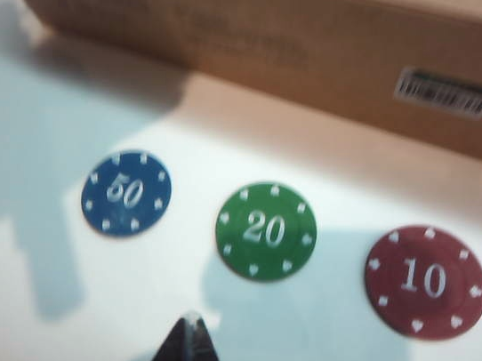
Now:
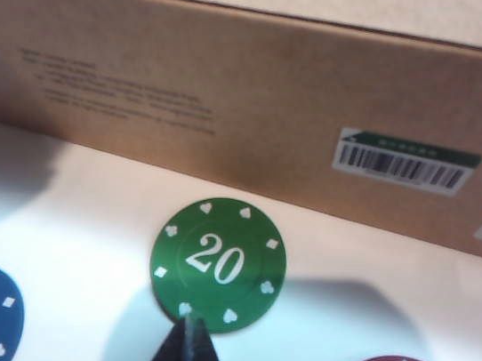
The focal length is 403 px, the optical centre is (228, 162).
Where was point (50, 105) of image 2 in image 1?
[185, 44]
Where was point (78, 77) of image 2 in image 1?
[213, 26]
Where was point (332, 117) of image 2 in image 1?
[395, 61]
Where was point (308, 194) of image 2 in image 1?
[372, 115]
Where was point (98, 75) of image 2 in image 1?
[228, 25]
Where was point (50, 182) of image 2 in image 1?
[181, 100]
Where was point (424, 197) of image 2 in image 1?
[458, 120]
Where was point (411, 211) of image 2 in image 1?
[448, 129]
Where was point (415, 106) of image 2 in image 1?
[453, 56]
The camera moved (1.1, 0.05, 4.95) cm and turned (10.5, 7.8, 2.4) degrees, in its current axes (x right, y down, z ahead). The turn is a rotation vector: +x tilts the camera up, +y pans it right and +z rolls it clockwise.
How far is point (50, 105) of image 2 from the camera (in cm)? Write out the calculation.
Match in image 1: (185, 44)
Lens distortion: small
With the camera's turn undone = (185, 44) rotated by (-10.5, -7.8, -2.4) degrees = (127, 122)
Disparity in x = 127 − 50 = 77 px
Pixels from centre = 127 − 228 = -101 px
Depth = (focal length × move right − pixels from centre × move ahead) ÷ disparity = (403 × 1.1 − (-101) × 4.95) ÷ 77 = (443.3 − (-499.95)) ÷ 77 = 943.25 ÷ 77 = 12.2 cm
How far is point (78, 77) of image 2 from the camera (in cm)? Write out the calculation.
Match in image 1: (213, 26)
Lens distortion: small
With the camera's turn undone = (213, 26) rotated by (-10.5, -7.8, -2.4) degrees = (155, 105)
Disparity in x = 155 − 78 = 77 px
Pixels from centre = 155 − 228 = -73 px
Depth = (focal length × move right − pixels from centre × move ahead) ÷ disparity = (403 × 1.1 − (-73) × 4.95) ÷ 77 = (443.3 − (-361.35)) ÷ 77 = 804.65 ÷ 77 = 10.4 cm
